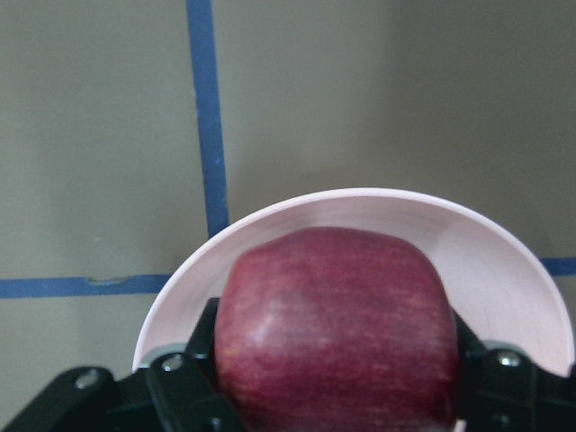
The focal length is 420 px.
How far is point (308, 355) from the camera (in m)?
0.109
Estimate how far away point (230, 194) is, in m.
0.187
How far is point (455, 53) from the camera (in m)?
0.171
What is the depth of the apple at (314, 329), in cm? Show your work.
True size: about 6.7 cm
Edge pixels: (215, 329), (454, 329)
Apparent size = 454 - 215 = 239 px
Depth = focal length * true size / apparent size = 420 * 6.7 / 239 = 11.8 cm
